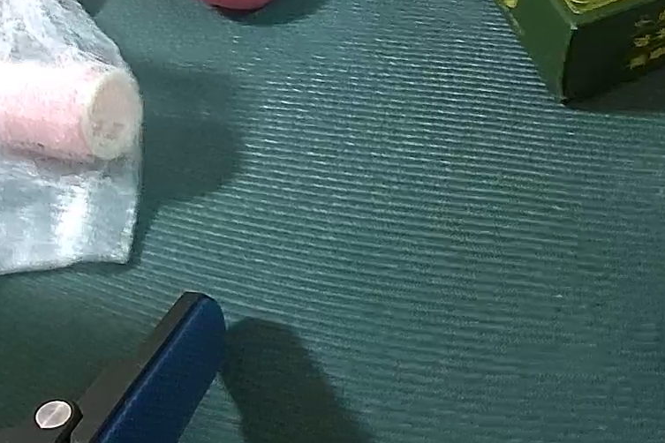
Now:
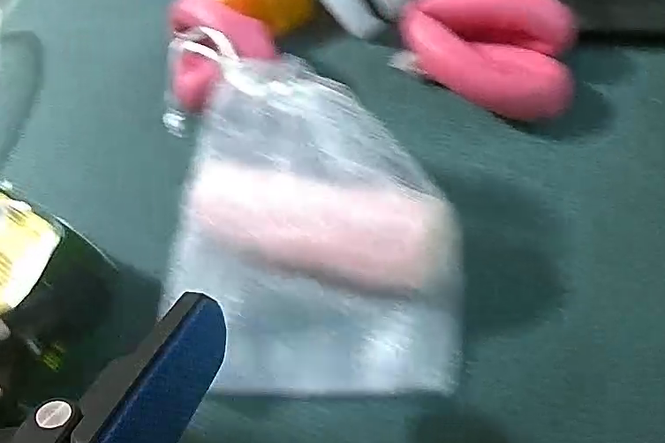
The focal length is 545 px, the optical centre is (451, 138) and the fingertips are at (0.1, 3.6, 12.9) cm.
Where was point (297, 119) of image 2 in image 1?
[18, 11]
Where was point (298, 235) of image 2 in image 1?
[4, 112]
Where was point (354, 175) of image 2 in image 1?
[47, 51]
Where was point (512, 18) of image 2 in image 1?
out of view
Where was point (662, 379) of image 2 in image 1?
[321, 240]
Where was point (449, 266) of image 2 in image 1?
[120, 131]
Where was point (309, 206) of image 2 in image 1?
[12, 83]
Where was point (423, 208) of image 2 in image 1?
[98, 75]
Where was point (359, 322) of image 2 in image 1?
[55, 195]
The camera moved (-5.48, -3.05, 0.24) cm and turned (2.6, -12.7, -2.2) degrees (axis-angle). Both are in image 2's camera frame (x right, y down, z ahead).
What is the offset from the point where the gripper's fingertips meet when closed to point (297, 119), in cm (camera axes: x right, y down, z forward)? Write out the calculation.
In image 1: (18, 11)
Lens distortion: too large to triangulate
Depth by eye ~ 14.0 cm
Right of the camera = (x - centre x) * depth / focal length = (297 - 451) * 14.0 / 545 = -4.0 cm
Down from the camera = (y - centre y) * depth / focal length = (119 - 138) * 14.0 / 545 = -0.5 cm
Offset = (right, down, depth) - fingertips = (-4.0, -0.5, 14.0) - (0.1, 3.6, 12.9) = (-4.1, -4.1, 1.1) cm
Would the fingertips close on that exact spot? no
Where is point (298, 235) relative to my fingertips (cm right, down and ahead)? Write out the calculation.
In image 1: (4, 112)
Lens distortion: too large to triangulate
Depth by eye ~ 13.2 cm
Right of the camera ~ -3.9 cm
Down from the camera ~ 2.4 cm
Offset = (right, down, depth) - fingertips = (-3.9, 2.4, 13.2) - (0.1, 3.6, 12.9) = (-4.0, -1.2, 0.3) cm
Would the fingertips close on that exact spot? maybe
